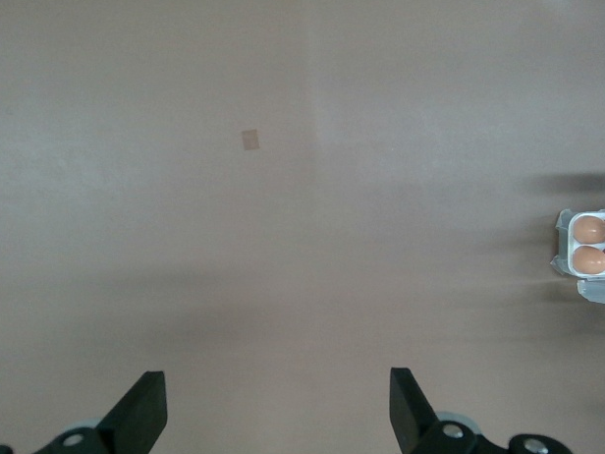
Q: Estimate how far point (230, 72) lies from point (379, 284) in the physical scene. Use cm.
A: I'd say 39.9 cm.
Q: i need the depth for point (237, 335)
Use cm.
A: That's 60.8 cm.
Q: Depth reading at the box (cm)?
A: 57.2 cm.
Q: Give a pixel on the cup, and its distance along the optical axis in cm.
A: No cup in view, so I can't say.
